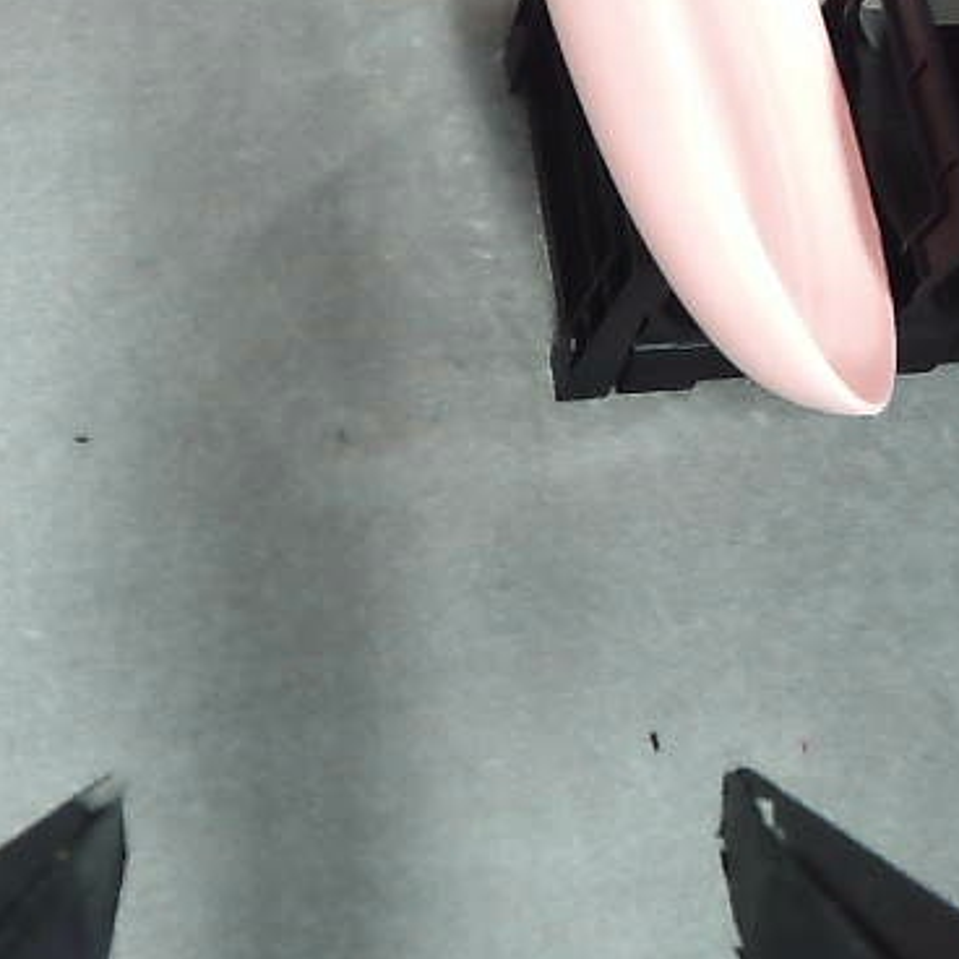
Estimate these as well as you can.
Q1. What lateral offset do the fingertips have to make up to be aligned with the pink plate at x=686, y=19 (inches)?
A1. 1.9 to the right

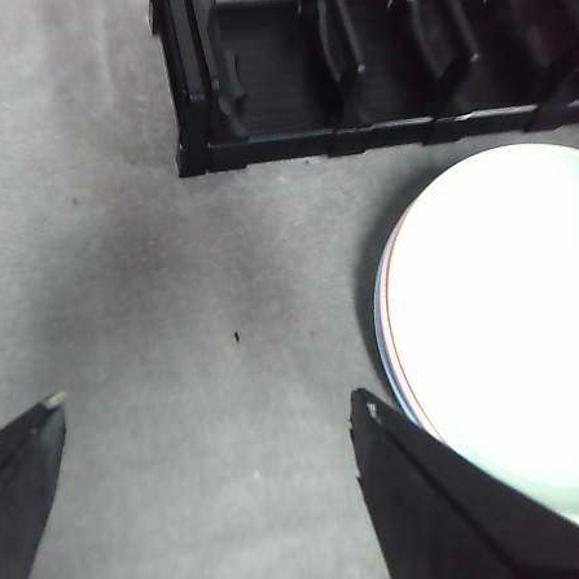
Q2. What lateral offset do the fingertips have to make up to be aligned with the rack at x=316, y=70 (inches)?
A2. 2.7 to the right

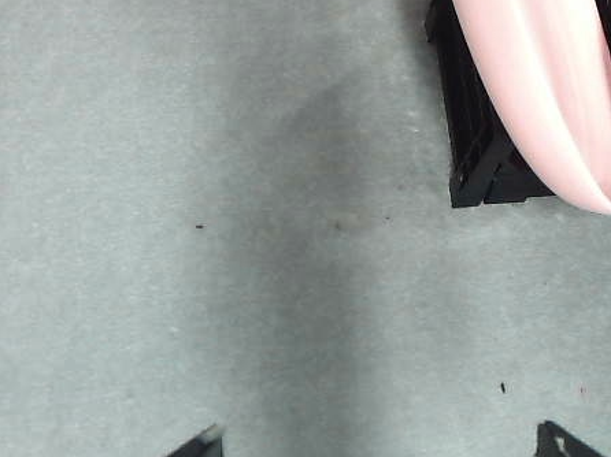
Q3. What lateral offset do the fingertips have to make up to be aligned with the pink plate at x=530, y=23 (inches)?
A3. 2.1 to the right

